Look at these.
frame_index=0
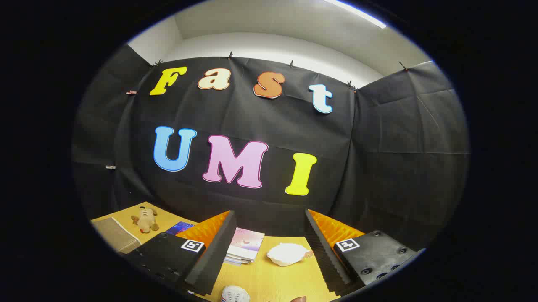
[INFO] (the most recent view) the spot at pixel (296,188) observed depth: 899 mm
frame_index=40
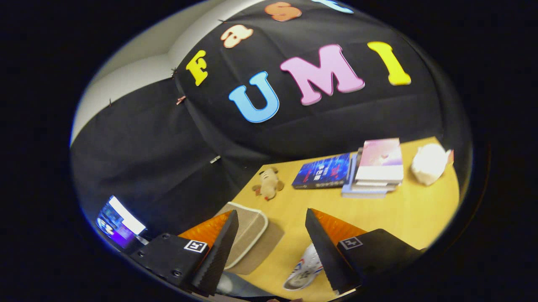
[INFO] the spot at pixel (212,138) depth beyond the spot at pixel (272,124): 327 mm
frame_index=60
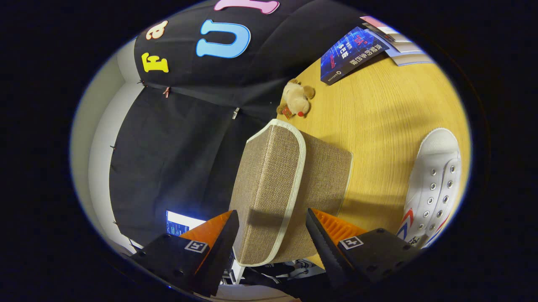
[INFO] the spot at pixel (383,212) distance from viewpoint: 144 mm
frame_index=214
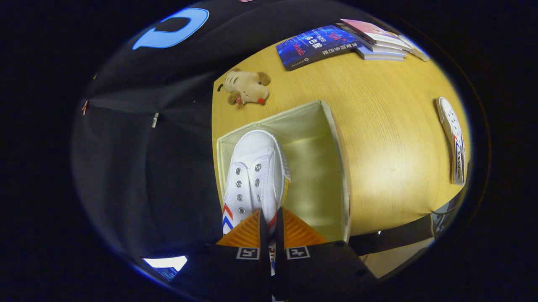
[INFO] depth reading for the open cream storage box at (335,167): 284 mm
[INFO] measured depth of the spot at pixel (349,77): 266 mm
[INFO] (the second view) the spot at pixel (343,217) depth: 378 mm
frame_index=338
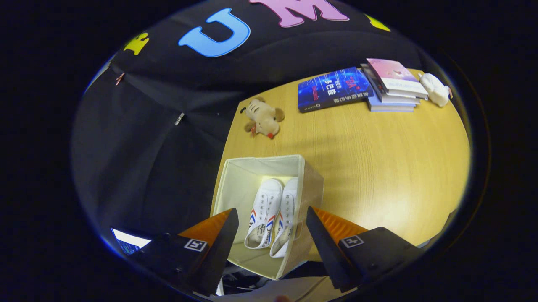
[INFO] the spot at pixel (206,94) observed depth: 790 mm
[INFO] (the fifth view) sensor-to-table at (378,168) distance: 276 mm
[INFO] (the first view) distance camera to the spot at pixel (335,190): 961 mm
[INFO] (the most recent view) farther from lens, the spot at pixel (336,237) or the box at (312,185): the box at (312,185)
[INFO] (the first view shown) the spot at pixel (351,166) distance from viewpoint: 968 mm
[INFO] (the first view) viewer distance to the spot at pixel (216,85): 829 mm
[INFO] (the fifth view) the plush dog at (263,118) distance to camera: 503 mm
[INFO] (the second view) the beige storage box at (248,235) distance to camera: 326 mm
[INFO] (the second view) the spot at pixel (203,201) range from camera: 1045 mm
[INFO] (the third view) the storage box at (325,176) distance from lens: 216 mm
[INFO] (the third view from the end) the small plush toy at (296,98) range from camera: 449 mm
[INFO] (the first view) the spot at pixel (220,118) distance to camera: 824 mm
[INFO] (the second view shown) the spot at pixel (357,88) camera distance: 522 mm
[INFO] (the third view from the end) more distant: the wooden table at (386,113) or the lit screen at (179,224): the lit screen
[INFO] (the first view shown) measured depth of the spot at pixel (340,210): 920 mm
